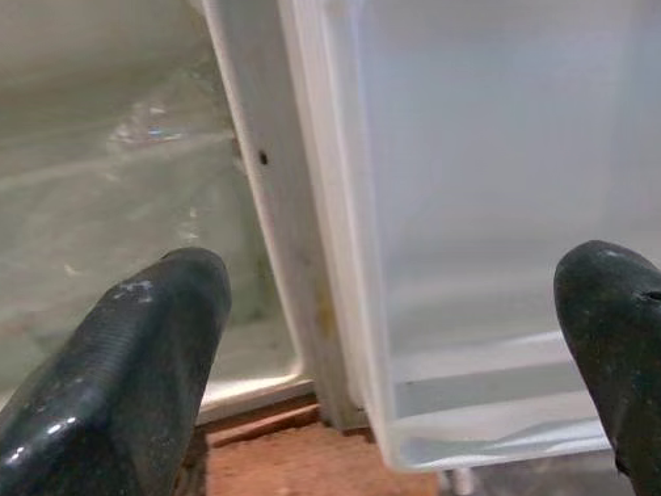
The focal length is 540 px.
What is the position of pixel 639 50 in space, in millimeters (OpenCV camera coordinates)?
(128, -82, 214)

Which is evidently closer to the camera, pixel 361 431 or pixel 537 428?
pixel 537 428

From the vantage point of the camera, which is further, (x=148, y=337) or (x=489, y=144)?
(x=489, y=144)

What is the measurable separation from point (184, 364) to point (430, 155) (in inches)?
6.91

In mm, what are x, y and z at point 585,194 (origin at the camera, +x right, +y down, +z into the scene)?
(126, -26, 258)

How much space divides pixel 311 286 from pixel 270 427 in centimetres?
21.2

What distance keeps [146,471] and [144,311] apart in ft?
0.065

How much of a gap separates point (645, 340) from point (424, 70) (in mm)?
160

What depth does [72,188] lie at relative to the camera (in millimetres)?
439

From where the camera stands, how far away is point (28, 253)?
46.6cm

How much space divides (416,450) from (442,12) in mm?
276

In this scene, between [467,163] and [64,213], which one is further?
[64,213]

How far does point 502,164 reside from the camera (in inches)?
9.51

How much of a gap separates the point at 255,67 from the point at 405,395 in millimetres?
208

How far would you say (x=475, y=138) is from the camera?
231 millimetres

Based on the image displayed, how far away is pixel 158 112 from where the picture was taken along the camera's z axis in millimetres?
428

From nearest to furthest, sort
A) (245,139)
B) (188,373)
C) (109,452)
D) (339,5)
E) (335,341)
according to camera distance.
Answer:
(109,452), (188,373), (339,5), (245,139), (335,341)

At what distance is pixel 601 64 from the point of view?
217mm

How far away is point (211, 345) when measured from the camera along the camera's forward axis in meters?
0.092

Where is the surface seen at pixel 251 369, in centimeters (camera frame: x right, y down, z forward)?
(-7.7, 11.8, 52.6)

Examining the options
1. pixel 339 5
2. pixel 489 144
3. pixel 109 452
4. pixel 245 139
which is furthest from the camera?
pixel 245 139

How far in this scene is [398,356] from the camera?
12.03 inches

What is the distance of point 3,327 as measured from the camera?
508mm
